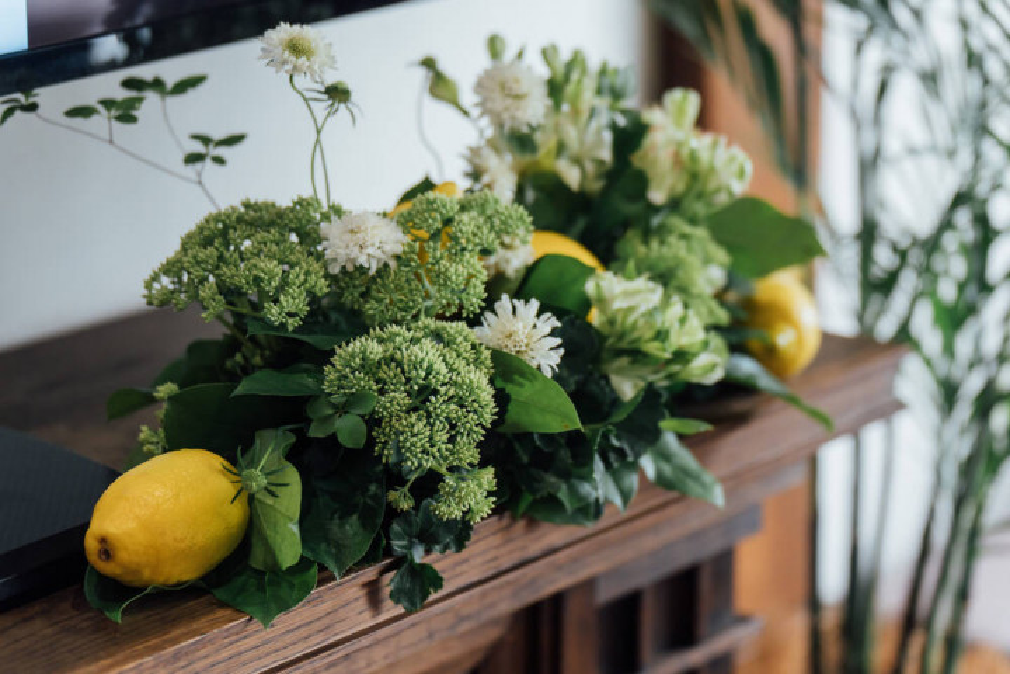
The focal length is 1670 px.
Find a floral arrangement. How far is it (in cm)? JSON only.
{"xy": [449, 339], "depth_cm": 85.1}
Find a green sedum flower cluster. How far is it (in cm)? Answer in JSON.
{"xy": [425, 407], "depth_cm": 82.6}
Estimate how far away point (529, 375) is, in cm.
87.5
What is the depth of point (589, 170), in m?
1.089
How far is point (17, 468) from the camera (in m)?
0.958
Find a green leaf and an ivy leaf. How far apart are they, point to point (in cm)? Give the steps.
Green leaf: pixel (223, 417), depth ≈ 88.7 cm
Ivy leaf: pixel (342, 511), depth ≈ 86.3 cm
Gap across the image ≈ 8.1 cm
Depth gap = 88.7 - 86.3 = 2.4 cm
Total distance = √(gap across the image² + depth gap²) = √(8.1² + 2.4²) = 8.4 cm
